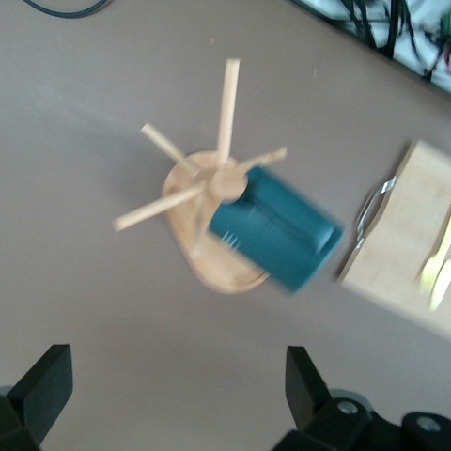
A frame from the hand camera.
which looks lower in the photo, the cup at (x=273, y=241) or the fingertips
the fingertips
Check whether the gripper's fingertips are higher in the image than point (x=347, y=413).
yes
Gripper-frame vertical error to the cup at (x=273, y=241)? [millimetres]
41 up
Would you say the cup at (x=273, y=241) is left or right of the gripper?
right
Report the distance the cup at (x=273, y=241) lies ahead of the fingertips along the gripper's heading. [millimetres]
136
